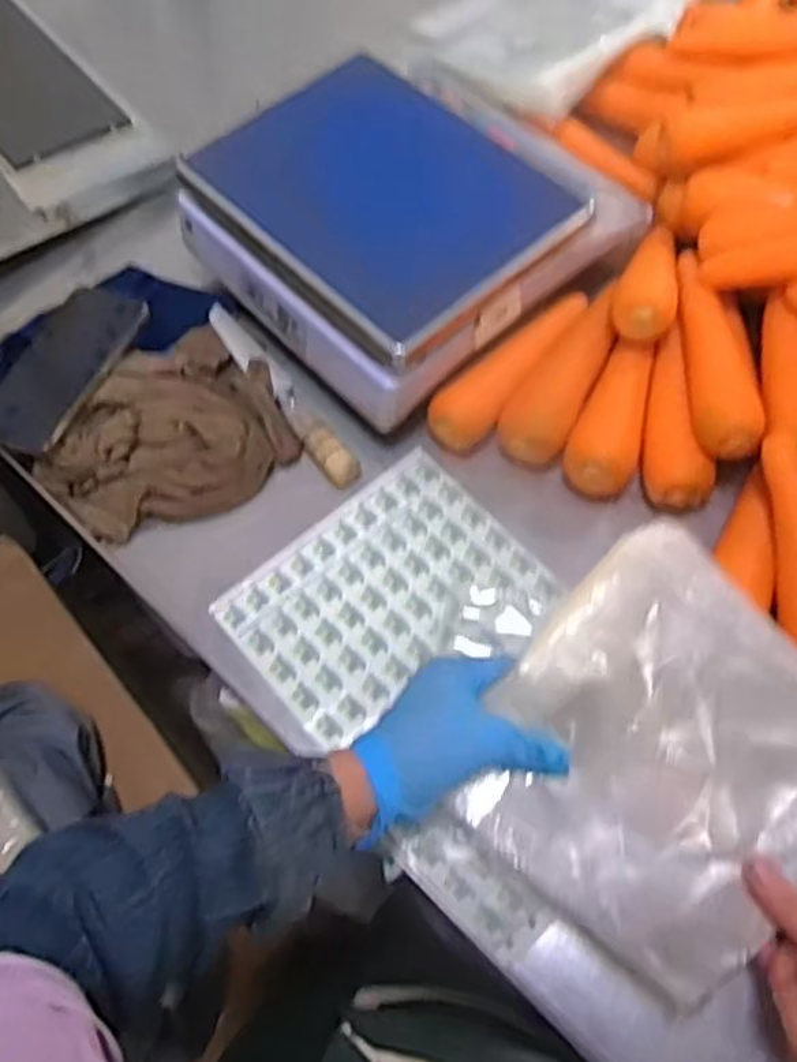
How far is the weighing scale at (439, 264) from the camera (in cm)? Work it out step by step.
Edge pixels: (179, 160), (645, 228)
Real span parallel to the image plane ≈ 39.9 cm
Span in the image = √((645 − 179)² + (228 − 160)²) = 471 px
Focal length ≈ 850 px
Depth = focal length × real span ÷ span in the image = 850 × 39.9 ÷ 471 = 72.0 cm
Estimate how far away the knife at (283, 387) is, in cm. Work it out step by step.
Edge pixels: (211, 309), (353, 483)
Real span parallel to the image plane ≈ 18.6 cm
Span in the image = √((353 − 211)² + (483 − 309)²) = 225 px
Depth = focal length × real span ÷ span in the image = 850 × 18.6 ÷ 225 = 70.3 cm
